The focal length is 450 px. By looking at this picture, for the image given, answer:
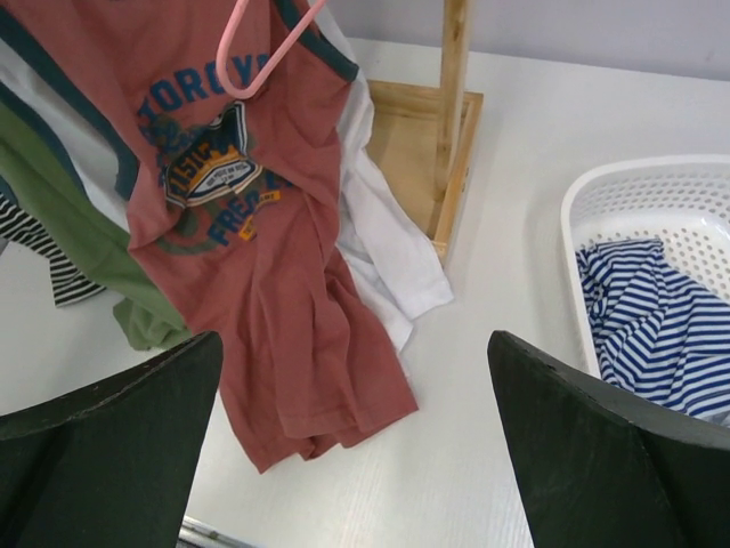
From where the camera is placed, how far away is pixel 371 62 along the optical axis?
687 mm

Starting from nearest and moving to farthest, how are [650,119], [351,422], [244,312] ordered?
[351,422]
[244,312]
[650,119]

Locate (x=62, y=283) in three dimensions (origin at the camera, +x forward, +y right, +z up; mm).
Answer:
(584, -399, -8)

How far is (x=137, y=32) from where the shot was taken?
1.122 feet

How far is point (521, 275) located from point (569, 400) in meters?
0.461

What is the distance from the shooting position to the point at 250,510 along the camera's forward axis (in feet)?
1.534

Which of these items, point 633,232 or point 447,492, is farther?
point 633,232

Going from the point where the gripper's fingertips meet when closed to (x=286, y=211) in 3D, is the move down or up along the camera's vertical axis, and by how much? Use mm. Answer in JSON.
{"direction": "up", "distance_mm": 87}

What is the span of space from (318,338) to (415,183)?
262mm

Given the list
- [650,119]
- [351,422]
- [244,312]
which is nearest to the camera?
[351,422]

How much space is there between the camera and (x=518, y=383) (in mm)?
123

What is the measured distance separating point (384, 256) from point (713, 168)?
14.15 inches

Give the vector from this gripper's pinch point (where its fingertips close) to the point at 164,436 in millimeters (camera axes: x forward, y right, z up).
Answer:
(-43, -44, -18)

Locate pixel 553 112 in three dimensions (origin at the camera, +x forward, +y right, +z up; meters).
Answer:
(0.613, 0.261, 0.228)

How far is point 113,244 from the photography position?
0.514 meters

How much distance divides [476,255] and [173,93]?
367 mm

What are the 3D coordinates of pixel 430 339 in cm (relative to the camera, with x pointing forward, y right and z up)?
(51.3, 7.5, -7.1)

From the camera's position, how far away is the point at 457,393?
488 millimetres

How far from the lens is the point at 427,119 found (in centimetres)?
62.3

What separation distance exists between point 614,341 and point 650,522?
41.6 centimetres

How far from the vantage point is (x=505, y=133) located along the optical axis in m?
0.610

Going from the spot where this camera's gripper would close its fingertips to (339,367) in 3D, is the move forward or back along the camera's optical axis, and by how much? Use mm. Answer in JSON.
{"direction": "forward", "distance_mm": 289}

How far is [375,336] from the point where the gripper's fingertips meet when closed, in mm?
330

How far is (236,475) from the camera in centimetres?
48.3

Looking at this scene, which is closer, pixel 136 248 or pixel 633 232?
pixel 136 248

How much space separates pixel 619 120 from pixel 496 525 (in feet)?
1.733
